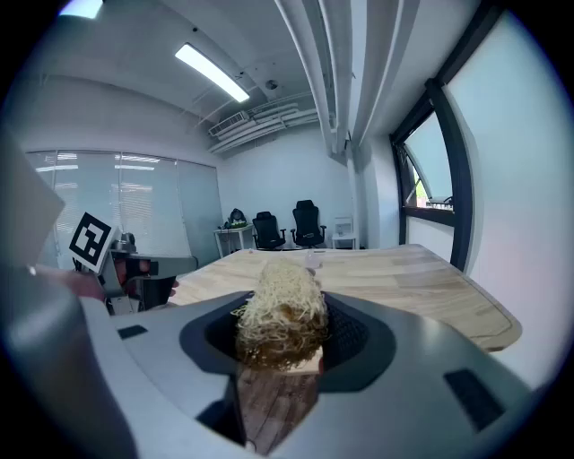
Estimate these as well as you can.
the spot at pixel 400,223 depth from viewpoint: 4.4 ft
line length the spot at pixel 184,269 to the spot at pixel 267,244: 8.1 ft
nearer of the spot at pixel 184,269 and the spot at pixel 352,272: the spot at pixel 184,269
